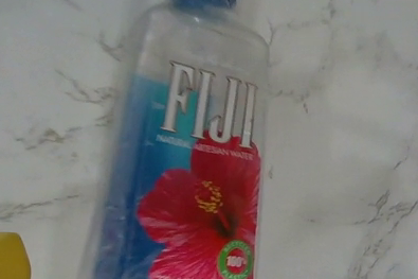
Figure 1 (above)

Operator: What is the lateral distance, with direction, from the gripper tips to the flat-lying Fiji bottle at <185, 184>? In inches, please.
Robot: left: 0.6 inches
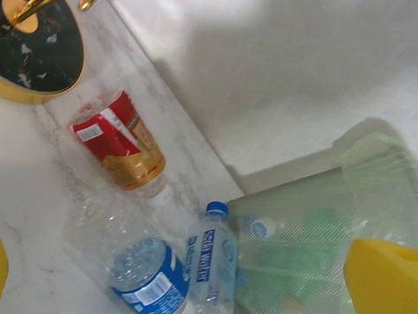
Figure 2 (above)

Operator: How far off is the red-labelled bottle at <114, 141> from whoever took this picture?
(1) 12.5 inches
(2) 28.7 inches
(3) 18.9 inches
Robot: (1) 12.5 inches
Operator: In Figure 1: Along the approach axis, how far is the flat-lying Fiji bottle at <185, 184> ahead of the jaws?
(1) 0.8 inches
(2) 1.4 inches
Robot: (2) 1.4 inches
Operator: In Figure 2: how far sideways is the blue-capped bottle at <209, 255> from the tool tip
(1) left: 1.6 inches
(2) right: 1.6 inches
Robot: (2) right: 1.6 inches
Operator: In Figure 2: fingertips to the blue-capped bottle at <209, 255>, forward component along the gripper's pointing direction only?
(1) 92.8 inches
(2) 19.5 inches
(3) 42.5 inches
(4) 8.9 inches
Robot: (4) 8.9 inches
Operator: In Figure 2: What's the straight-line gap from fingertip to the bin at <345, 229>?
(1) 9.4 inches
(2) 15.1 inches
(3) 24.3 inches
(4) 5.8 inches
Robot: (2) 15.1 inches
